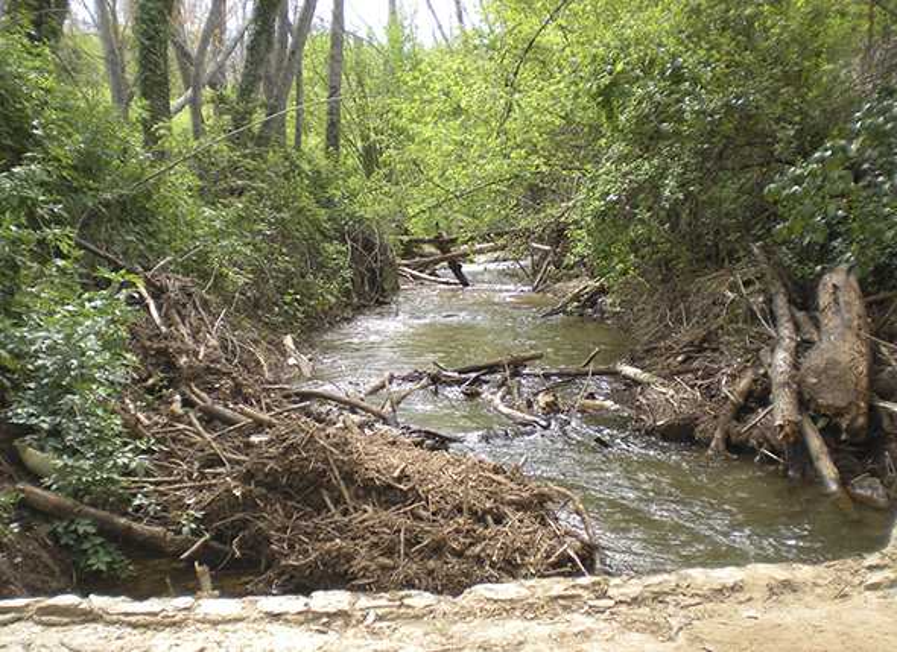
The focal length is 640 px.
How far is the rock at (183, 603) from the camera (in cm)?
288.5
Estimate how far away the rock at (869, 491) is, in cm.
490.6
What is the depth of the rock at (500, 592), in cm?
301.6
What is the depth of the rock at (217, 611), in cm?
284.2
